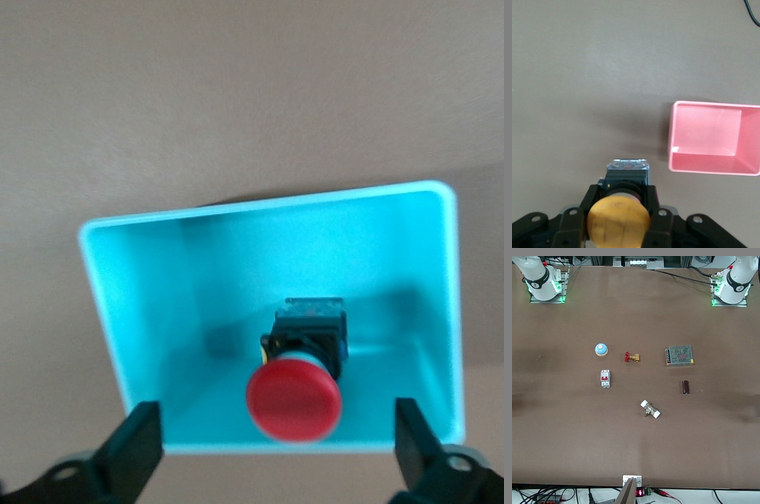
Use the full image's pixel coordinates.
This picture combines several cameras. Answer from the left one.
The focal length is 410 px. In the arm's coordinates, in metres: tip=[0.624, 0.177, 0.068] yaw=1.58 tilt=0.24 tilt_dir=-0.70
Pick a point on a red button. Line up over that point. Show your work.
Red button: at (293, 393)
Going straight down, the gripper lands at: (279, 410)
Offset right in the image ≈ 0.007 m
Offset up in the image ≈ 0.010 m
Image right, in the arm's axes = (cos(yaw), sin(yaw)) = (cos(1.58), sin(1.58)) = (-0.009, 1.000)
Image up, in the arm's axes = (-sin(yaw), cos(yaw)) = (-1.000, -0.009)
Move = offset right * image right + offset up * image up = 0.007 * (-0.009, 1.000) + 0.010 * (-1.000, -0.009) = (-0.010, 0.007) m
New position = tip + move = (0.624, 0.177) + (-0.010, 0.007) = (0.614, 0.184) m
Length of the move = sqrt((-0.010)^2 + 0.007^2) = 0.012 m
Lined up before moving (within 0.02 m)? 0.012 < 0.02, so yes
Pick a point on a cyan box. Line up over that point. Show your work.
Cyan box: at (166, 304)
Going straight down, the gripper lands at: (279, 410)
Offset right in the image ≈ -0.065 m
Offset up in the image ≈ 0.028 m
Image right, in the arm's axes = (cos(yaw), sin(yaw)) = (cos(1.58), sin(1.58)) = (-0.009, 1.000)
Image up, in the arm's axes = (-sin(yaw), cos(yaw)) = (-1.000, -0.009)
Move = offset right * image right + offset up * image up = -0.065 * (-0.009, 1.000) + 0.028 * (-1.000, -0.009) = (-0.027, -0.065) m
New position = tip + move = (0.624, 0.177) + (-0.027, -0.065) = (0.597, 0.112) m
Length of the move = sqrt((-0.027)^2 + (-0.065)^2) = 0.070 m
Lined up before moving (within 0.02 m)? 0.070 >= 0.02, so no
